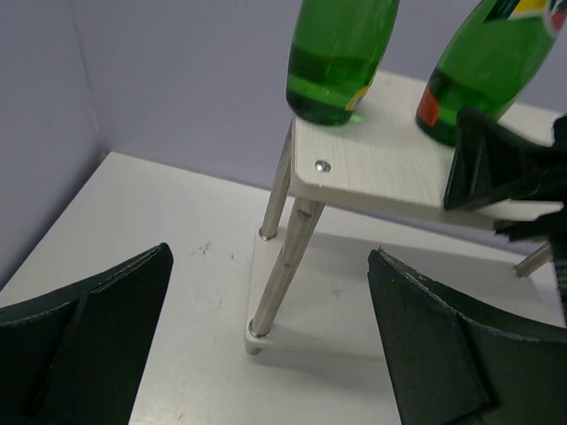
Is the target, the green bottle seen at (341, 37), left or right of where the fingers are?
Right.

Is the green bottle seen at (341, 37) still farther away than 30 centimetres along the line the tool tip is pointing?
No.

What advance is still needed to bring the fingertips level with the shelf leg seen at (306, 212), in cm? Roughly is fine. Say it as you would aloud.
Nine centimetres.

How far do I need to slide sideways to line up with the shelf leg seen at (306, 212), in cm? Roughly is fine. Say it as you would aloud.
Right by two centimetres.

